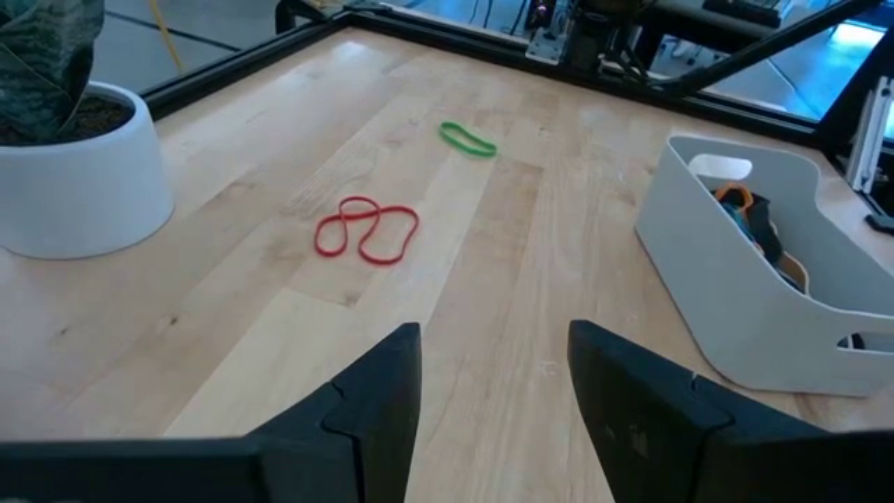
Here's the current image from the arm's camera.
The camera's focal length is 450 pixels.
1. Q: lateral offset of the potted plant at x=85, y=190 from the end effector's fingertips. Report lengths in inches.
left: 8.4
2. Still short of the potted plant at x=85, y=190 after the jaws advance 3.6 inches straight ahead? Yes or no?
yes
